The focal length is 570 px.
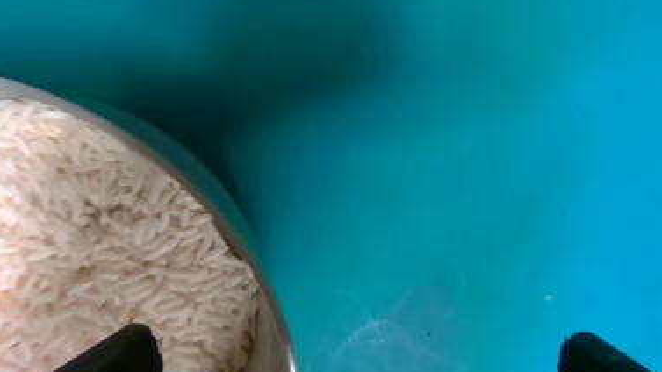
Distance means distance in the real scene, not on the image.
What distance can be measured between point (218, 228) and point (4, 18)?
6.7 centimetres

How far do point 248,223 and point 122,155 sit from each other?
3.4 cm

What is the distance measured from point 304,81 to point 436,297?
0.067m

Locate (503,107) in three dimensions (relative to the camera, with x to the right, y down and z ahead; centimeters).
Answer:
(4.3, -1.9, 13.9)

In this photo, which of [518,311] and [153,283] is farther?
[518,311]

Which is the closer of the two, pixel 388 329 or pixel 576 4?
pixel 576 4

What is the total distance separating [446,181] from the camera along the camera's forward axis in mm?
144

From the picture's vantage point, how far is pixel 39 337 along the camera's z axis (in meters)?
0.134

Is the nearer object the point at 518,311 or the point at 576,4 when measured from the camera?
the point at 576,4

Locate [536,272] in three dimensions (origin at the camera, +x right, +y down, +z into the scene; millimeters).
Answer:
(55, 23, 152)

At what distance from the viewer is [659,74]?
5.42 inches

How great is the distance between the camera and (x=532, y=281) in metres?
0.153

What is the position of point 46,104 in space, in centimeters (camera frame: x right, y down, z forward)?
(-6.1, -1.8, 12.5)

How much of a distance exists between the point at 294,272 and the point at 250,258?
0.066ft

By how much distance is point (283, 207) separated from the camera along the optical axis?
0.145 m

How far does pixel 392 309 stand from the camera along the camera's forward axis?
0.154 metres

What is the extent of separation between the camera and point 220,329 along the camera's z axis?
0.447 ft

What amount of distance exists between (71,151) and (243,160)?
38mm

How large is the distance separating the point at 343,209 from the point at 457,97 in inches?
1.57

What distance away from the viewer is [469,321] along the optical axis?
0.156 metres

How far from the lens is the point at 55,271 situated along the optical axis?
0.130 meters
